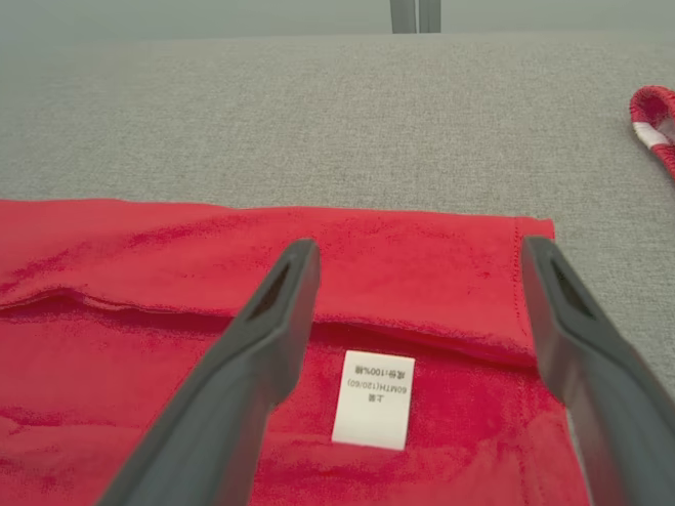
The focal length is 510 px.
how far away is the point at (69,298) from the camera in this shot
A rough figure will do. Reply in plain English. 251 millimetres.
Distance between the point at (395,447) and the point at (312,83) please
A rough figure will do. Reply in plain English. ~277 millimetres
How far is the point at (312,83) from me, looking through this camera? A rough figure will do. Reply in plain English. Approximately 373 millimetres.
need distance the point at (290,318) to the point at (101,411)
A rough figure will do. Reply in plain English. roughly 156 millimetres
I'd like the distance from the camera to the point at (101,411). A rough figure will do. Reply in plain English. 211 millimetres.
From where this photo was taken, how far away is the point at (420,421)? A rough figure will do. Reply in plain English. Somewhere near 191 millimetres.
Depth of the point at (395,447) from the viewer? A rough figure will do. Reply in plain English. Depth: 180 millimetres.
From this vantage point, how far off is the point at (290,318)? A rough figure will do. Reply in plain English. Close to 87 millimetres.
